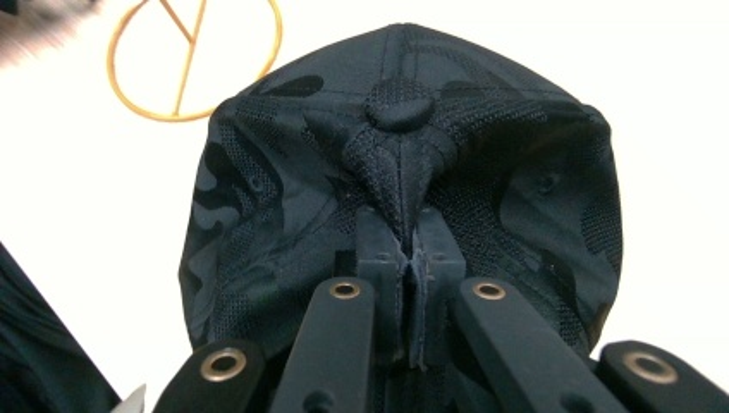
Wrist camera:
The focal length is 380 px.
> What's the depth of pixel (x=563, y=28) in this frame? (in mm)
294 mm
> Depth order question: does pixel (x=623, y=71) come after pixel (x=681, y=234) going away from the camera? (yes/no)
yes
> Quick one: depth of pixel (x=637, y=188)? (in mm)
250 mm
